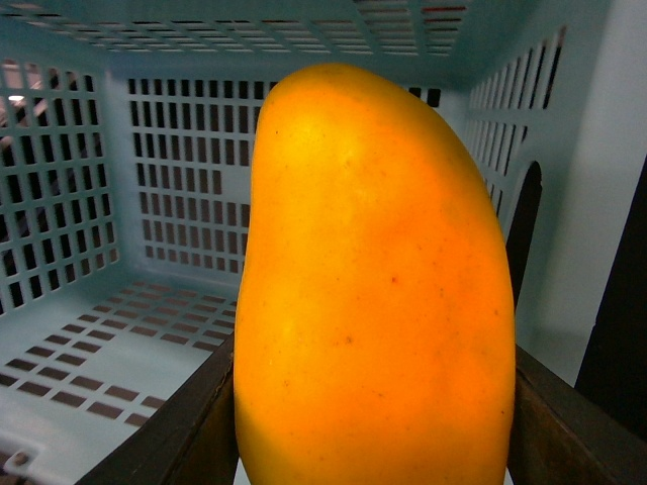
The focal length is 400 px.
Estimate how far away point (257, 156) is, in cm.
8.2
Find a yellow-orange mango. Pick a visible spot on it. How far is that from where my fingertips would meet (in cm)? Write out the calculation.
Where the fingertips would meet: pixel (355, 338), depth ≈ 10.0 cm
Yellow-orange mango: pixel (374, 354), depth ≈ 6.7 cm
Ahead = object depth - fingertip depth = 6.7 - 10.0 = -3.3 cm
Right of the fingertips ≈ 0.0 cm
Down from the fingertips ≈ -0.5 cm
Straight-line distance = sqrt(ahead^2 + right^2 + down^2) = sqrt((-3.3)^2 + 0.0^2 + (-0.5)^2) = 3.3 cm
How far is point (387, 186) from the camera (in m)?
0.068
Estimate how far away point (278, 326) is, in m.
0.070
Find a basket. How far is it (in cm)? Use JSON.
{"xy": [131, 100], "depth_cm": 33.0}
